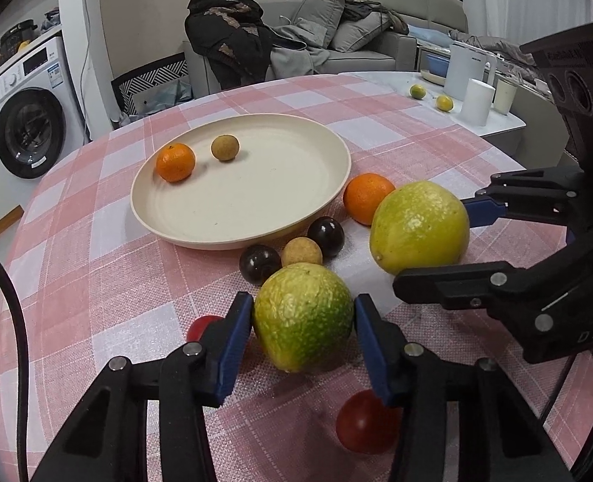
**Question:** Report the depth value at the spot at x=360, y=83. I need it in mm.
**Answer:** Relative to the camera, the spot at x=360, y=83 sits at a depth of 447 millimeters.

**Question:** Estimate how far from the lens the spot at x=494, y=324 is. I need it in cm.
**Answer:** Seen from the camera, the spot at x=494, y=324 lies at a depth of 13.0 centimeters.

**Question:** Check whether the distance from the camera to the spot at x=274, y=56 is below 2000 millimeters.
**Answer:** yes

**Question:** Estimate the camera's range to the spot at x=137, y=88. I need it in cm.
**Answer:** The spot at x=137, y=88 has a depth from the camera of 125.4 centimeters.

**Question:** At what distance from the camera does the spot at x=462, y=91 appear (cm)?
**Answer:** The spot at x=462, y=91 sits 67.3 centimeters from the camera.

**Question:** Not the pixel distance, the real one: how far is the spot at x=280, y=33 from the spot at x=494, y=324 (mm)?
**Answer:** The segment joining the spot at x=280, y=33 and the spot at x=494, y=324 has a length of 1399 millimeters.

